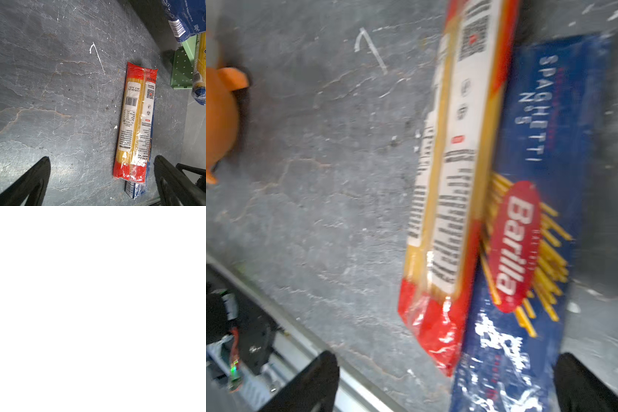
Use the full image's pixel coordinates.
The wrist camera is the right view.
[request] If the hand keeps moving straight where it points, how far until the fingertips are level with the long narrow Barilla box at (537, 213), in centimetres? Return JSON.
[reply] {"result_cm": 9}
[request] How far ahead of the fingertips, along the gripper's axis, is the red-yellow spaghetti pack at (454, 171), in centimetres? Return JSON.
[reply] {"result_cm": 11}
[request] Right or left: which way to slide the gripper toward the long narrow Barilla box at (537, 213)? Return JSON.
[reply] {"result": "right"}
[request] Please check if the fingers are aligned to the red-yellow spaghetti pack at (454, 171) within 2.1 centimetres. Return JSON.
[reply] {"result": false}
